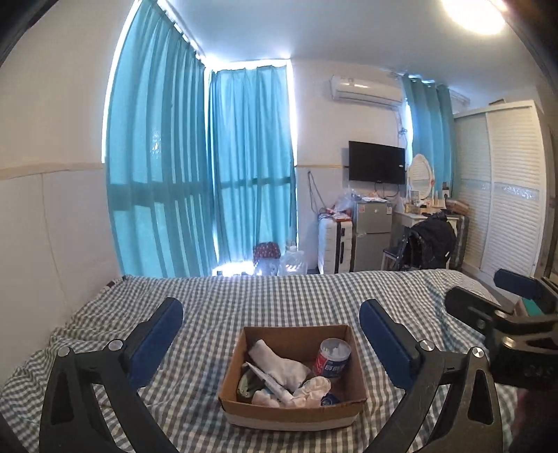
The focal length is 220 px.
Q1. Of the surface at x=203, y=148 and the surface at x=160, y=329, which lies nearer to the camera?
A. the surface at x=160, y=329
B. the surface at x=203, y=148
A1. A

Q2. Of the surface at x=322, y=307 and the surface at x=314, y=155, which lies nearer to the camera?
A. the surface at x=314, y=155
B. the surface at x=322, y=307
A2. B

Q3. Of the surface at x=308, y=311 and the surface at x=325, y=136, which lies nearer to the camera?
A. the surface at x=308, y=311
B. the surface at x=325, y=136
A3. A

Q4. Say how far the surface at x=322, y=307 is from the surface at x=325, y=136.
A. 1.06 meters
B. 2.02 meters
A4. B

Q5. What depth does the camera see the surface at x=338, y=66 at?
A. 1.83 meters
B. 2.99 meters
A5. A

